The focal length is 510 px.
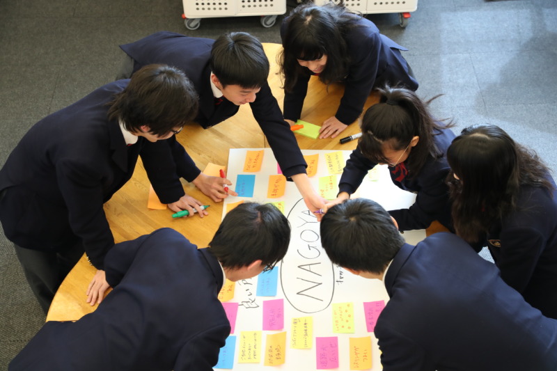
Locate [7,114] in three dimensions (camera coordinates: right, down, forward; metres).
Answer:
(-1.60, -0.42, 3.01)

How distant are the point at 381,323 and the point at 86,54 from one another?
2.80 meters

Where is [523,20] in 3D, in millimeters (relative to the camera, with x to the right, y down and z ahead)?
(1624, -1095, 3391)

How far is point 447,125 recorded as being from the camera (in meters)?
1.68

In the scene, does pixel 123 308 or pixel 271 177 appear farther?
pixel 271 177

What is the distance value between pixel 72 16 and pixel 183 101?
104 inches

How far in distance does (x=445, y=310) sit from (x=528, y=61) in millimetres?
2430

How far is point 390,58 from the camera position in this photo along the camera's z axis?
84.1 inches

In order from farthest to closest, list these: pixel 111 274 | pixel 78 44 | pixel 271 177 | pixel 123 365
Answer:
pixel 78 44
pixel 271 177
pixel 111 274
pixel 123 365

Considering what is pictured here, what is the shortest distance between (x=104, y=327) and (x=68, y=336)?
10cm

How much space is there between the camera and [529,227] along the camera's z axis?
140cm

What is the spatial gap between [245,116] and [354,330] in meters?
1.01

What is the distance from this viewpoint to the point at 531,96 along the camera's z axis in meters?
2.96

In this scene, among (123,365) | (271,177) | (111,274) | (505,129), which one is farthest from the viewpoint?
(505,129)

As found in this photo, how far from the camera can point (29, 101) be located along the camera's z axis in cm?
307

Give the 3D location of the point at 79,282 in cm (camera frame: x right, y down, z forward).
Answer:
(-63, 31, 161)

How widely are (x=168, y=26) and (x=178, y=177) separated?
2.00 meters

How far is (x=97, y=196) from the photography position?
1520 millimetres

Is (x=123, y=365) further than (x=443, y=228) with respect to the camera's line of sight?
No

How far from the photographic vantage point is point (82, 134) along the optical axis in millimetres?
1415

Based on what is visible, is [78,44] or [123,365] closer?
[123,365]

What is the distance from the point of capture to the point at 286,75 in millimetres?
1979

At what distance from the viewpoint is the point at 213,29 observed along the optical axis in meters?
3.45
